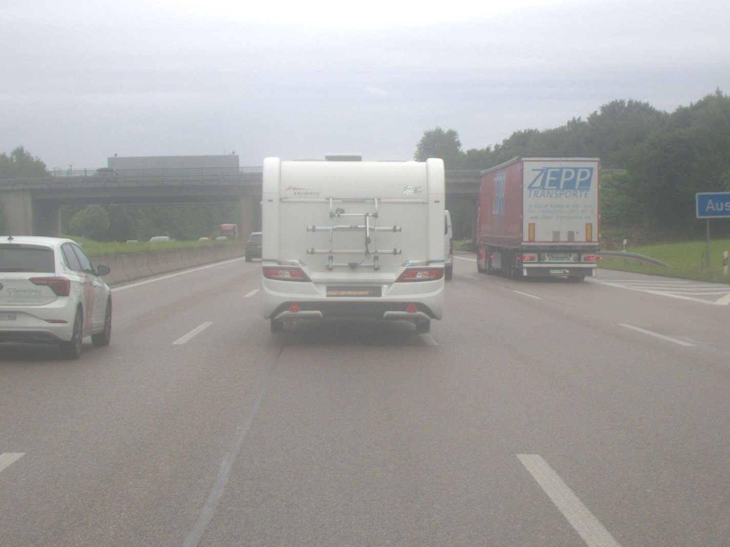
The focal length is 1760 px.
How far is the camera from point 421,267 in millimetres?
22109

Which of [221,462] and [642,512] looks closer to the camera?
[642,512]

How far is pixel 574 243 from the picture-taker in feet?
179

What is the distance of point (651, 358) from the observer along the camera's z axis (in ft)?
71.2

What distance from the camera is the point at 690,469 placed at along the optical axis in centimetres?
1146

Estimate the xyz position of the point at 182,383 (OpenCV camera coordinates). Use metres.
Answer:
(-1.84, 1.10, 17.72)

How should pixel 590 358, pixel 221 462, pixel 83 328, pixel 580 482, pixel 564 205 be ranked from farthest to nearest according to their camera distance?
pixel 564 205, pixel 590 358, pixel 83 328, pixel 221 462, pixel 580 482

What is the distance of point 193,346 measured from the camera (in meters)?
23.5

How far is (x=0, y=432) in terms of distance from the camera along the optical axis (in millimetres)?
13282

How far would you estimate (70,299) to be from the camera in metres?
19.2

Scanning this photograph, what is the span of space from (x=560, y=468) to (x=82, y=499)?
3.34 m

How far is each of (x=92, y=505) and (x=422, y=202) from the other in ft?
41.7

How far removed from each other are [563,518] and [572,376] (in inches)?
373

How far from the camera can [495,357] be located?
21.8 meters

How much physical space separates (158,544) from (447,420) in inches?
238

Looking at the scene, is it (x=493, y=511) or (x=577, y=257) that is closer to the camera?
(x=493, y=511)

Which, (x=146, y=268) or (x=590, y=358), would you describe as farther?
(x=146, y=268)

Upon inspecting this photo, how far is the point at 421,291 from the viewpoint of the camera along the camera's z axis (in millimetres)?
22091

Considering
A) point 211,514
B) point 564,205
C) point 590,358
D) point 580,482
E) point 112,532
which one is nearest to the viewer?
point 112,532

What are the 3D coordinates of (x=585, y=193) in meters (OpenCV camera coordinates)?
(6.85, -2.48, 54.69)

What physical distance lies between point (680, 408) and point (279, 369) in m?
5.42

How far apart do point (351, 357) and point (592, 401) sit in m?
5.96

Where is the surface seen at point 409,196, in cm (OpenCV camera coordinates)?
(55, -97, 2215)
